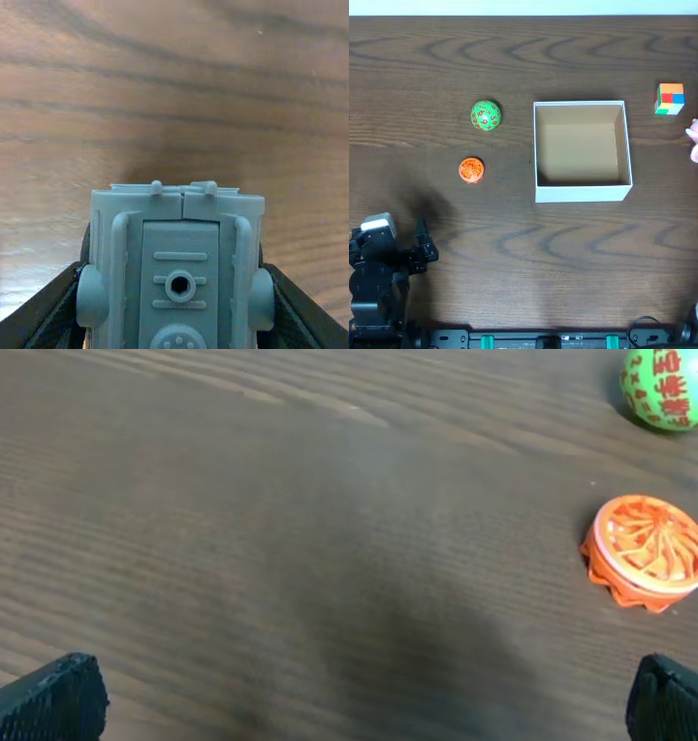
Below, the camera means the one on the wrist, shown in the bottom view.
The off-center distance of the green ball at (x=686, y=373) from the gripper centerline is 17.4 cm to the right.
The camera sees the orange disc toy at (x=647, y=547) at a depth of 24.3 cm.
The arm's lateral step to align the jaws with the orange disc toy at (x=647, y=547) is 12.8 cm to the right.
The green ball at (x=686, y=373) is at a depth of 29.0 cm.
